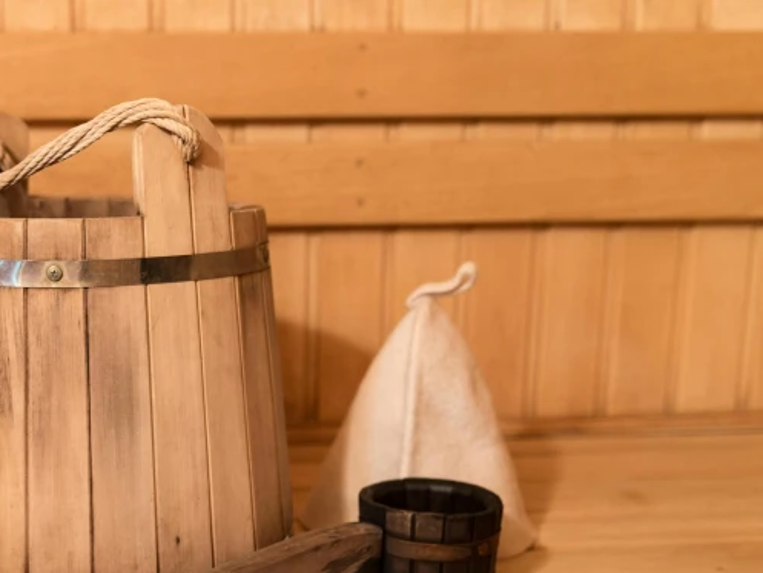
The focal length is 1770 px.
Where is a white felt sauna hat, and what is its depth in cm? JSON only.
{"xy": [422, 423], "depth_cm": 138.1}
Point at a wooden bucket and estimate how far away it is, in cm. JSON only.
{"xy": [77, 389], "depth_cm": 117.7}
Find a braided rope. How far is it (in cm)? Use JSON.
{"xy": [43, 154], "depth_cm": 119.3}
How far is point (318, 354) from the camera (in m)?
1.71
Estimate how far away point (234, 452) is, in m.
1.22
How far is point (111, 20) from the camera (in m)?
1.61
